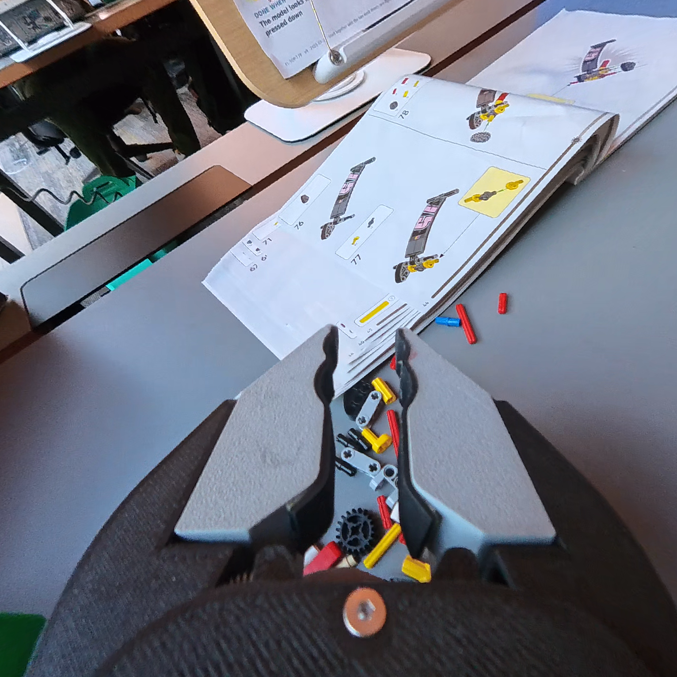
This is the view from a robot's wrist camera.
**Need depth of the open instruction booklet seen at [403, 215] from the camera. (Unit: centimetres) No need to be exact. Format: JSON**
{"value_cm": 28}

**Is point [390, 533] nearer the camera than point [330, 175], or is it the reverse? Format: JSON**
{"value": "point [390, 533]"}

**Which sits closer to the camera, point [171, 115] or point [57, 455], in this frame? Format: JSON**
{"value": "point [57, 455]"}

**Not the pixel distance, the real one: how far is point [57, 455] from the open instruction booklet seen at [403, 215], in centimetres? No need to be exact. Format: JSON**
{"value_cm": 30}

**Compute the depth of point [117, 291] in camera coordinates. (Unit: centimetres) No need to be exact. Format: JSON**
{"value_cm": 36}

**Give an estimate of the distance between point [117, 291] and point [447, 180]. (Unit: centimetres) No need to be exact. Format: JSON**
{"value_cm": 31}

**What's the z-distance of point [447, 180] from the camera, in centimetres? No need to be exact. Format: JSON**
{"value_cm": 27}

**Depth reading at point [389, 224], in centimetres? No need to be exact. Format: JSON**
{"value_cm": 28}

